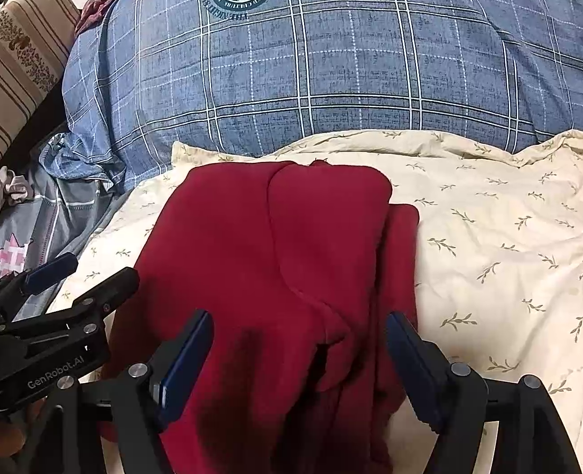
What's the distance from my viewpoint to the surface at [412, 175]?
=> 12.0 in
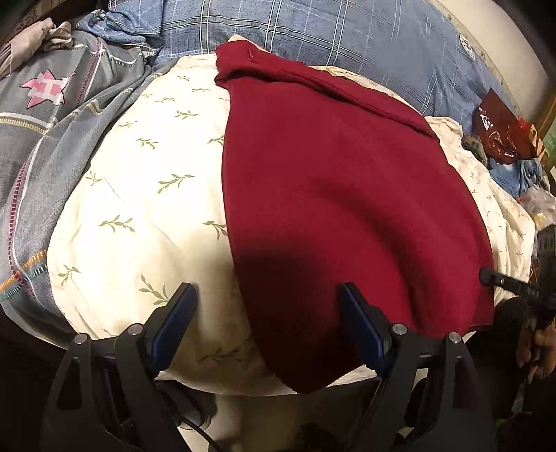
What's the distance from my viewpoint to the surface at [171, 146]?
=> 5.3 in
